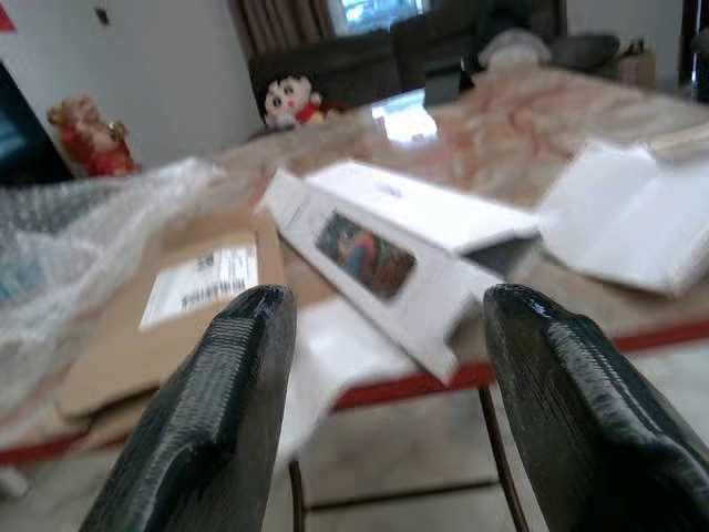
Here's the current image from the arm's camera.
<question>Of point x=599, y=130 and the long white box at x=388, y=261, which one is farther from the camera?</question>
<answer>Point x=599, y=130.</answer>
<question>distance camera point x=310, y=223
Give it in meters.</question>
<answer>0.398 meters.</answer>
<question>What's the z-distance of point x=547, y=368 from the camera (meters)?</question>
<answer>0.070 meters.</answer>
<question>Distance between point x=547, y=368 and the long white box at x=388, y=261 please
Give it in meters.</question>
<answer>0.220 meters.</answer>
